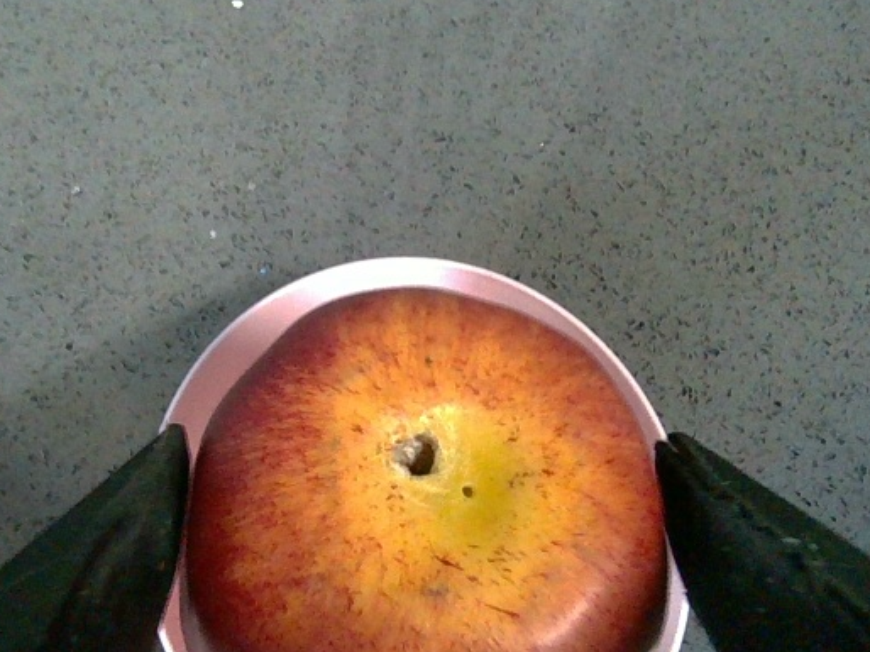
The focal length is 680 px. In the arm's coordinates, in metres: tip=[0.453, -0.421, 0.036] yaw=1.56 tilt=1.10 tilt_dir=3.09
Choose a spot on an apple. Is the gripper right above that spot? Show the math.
Apple: at (425, 522)
Where the gripper would land: (413, 453)
Error right in the image ≈ -0.001 m
Error up in the image ≈ -0.014 m
Image right, in the arm's axes = (cos(yaw), sin(yaw)) = (cos(1.56), sin(1.56)) = (0.011, 1.000)
Image up, in the arm's axes = (-sin(yaw), cos(yaw)) = (-1.000, 0.011)
Move = error right × image right + error up × image up = -0.001 × (0.011, 1.000) + (-0.014) × (-1.000, 0.011) = (0.014, -0.001) m
New position = tip + move = (0.453, -0.421) + (0.014, -0.001) = (0.467, -0.422) m
Distance to move = √(0.014² + (-0.001)²) = 0.014 m
Lined up (within 0.02 m)? 0.014 < 0.02, so yes
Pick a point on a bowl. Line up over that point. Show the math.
Bowl: at (251, 334)
Where the gripper would land: (413, 453)
Error right in the image ≈ -0.030 m
Error up in the image ≈ 0.048 m
Image right, in the arm's axes = (cos(yaw), sin(yaw)) = (cos(1.56), sin(1.56)) = (0.011, 1.000)
Image up, in the arm's axes = (-sin(yaw), cos(yaw)) = (-1.000, 0.011)
Move = error right × image right + error up × image up = -0.030 × (0.011, 1.000) + 0.048 × (-1.000, 0.011) = (-0.048, -0.029) m
New position = tip + move = (0.453, -0.421) + (-0.048, -0.029) = (0.405, -0.450) m
Distance to move = √((-0.048)² + (-0.029)²) = 0.056 m
Already lined up (within 0.02 m)? 0.056 ≥ 0.02, so no
